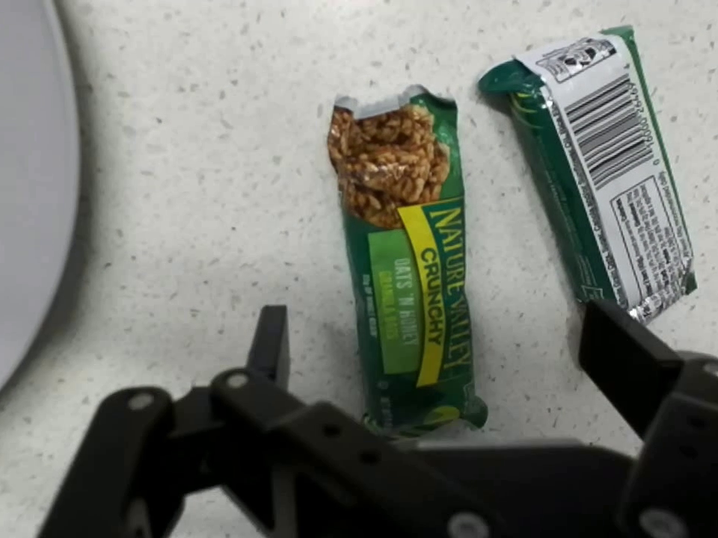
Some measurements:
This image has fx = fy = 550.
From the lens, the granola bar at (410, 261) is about 18 centimeters away.
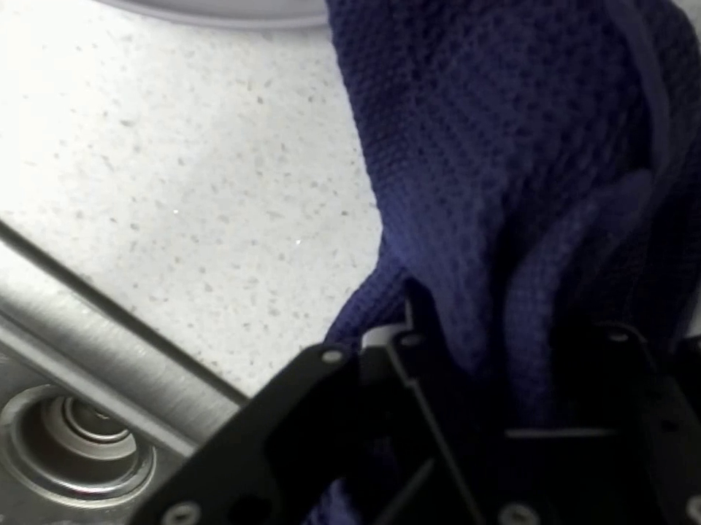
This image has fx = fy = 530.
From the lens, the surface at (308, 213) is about 19 centimeters away.
